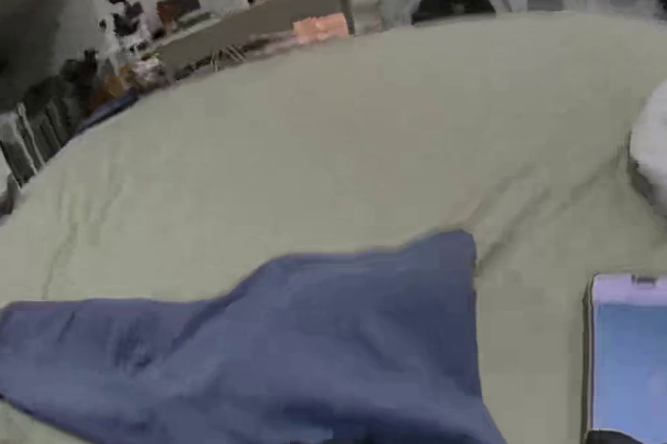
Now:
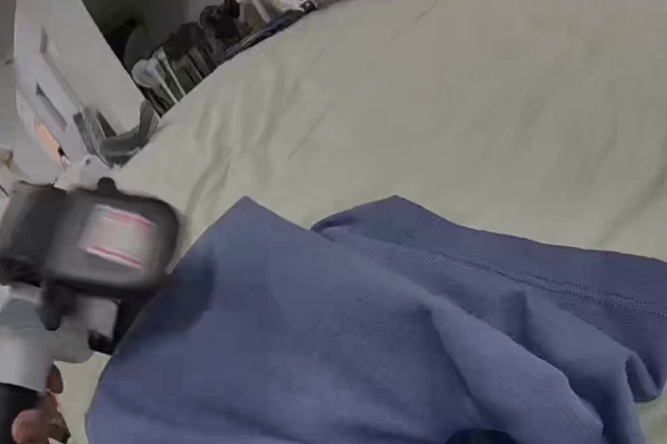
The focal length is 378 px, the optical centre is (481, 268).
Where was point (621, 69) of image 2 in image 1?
[288, 172]
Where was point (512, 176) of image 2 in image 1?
[206, 247]
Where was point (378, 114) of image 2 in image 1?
[161, 208]
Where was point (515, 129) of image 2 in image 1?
[218, 219]
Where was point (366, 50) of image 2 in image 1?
[170, 151]
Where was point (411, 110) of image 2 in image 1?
[177, 206]
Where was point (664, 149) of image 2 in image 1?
[278, 224]
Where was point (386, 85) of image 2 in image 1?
[170, 186]
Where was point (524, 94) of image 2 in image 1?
[232, 194]
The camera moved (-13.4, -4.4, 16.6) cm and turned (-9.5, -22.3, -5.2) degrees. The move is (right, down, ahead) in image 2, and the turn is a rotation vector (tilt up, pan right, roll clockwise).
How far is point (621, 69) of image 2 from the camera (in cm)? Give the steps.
Match in image 1: (288, 172)
Lens distortion: too large to triangulate
Depth by eye: about 21.4 cm
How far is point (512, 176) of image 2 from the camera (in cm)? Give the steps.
Match in image 1: (206, 247)
Lens distortion: too large to triangulate
Depth by eye: about 18.2 cm
